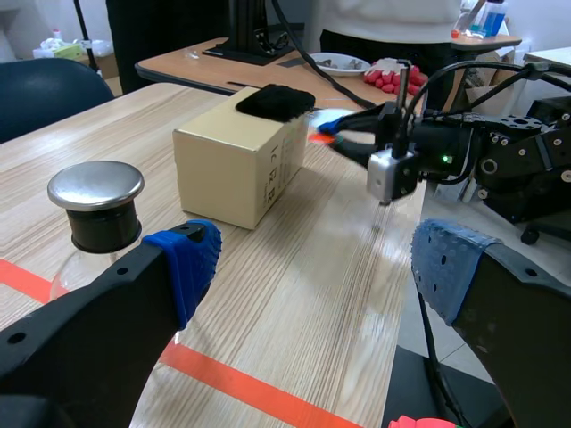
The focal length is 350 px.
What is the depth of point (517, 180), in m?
0.336
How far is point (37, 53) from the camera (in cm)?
182.4
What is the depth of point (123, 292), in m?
0.082
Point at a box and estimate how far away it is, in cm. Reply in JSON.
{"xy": [236, 160], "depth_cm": 35.3}
